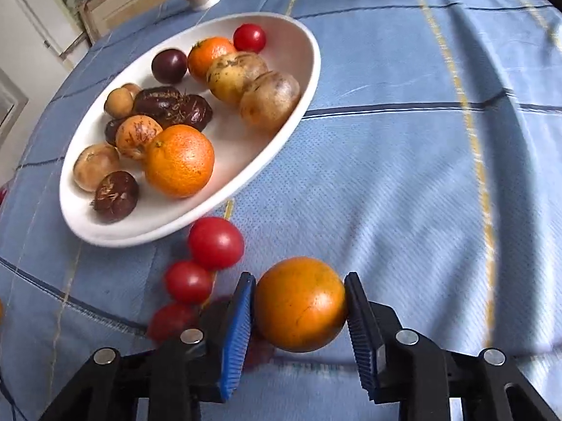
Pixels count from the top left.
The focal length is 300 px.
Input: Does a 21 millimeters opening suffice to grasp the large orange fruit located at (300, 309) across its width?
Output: Nope.
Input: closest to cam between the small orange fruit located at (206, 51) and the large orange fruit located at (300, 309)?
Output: The large orange fruit.
